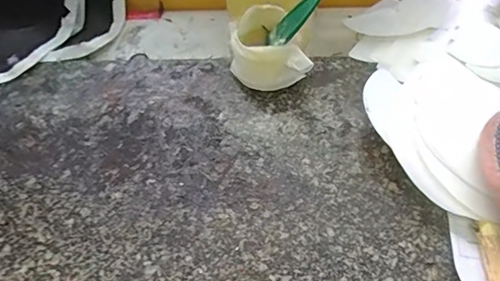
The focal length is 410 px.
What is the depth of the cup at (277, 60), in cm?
47.8
